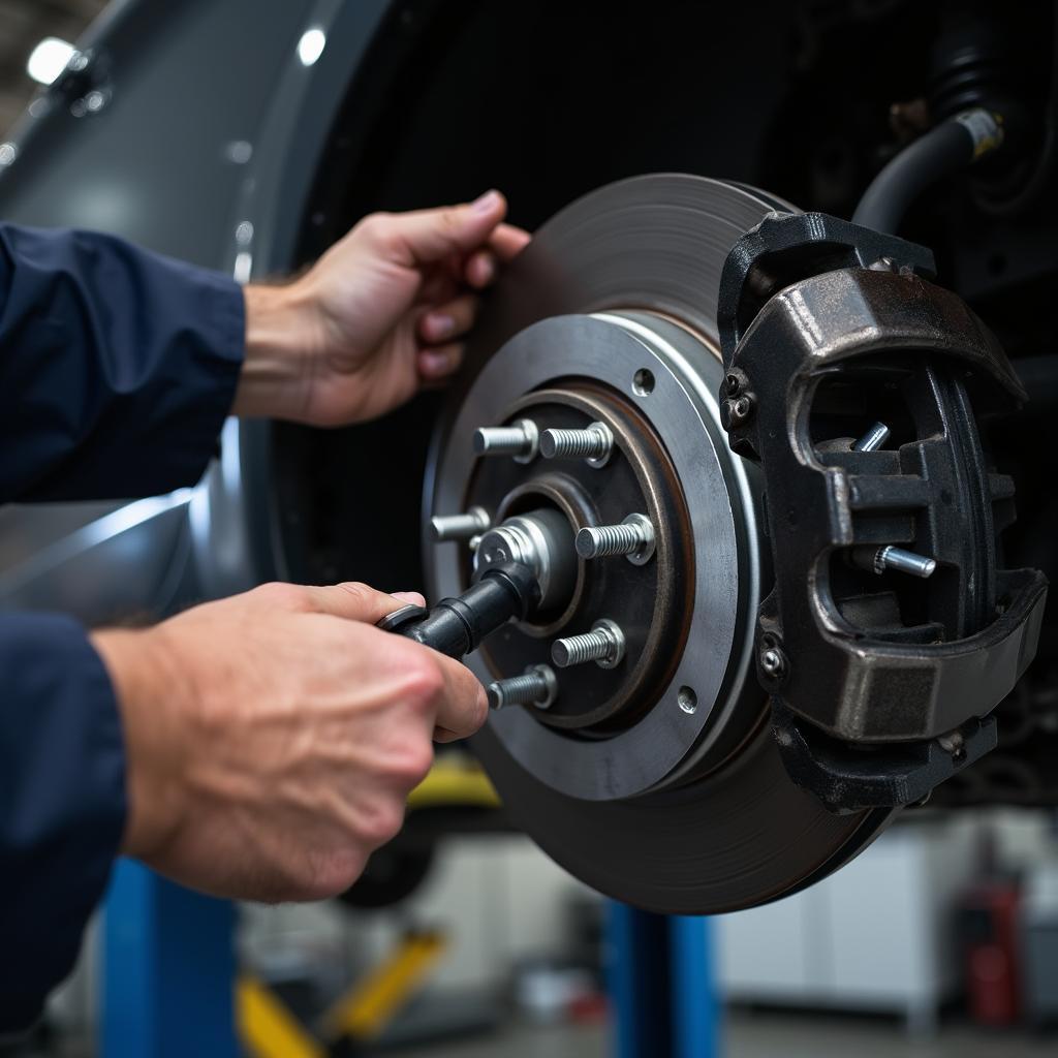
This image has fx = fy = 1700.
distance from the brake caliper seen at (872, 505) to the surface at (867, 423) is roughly 70 millimetres
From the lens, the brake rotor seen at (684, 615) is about 749 millimetres away.
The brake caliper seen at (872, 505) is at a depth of 655 millimetres.
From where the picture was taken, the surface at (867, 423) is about 714 millimetres away.
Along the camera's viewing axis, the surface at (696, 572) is 742 millimetres out.
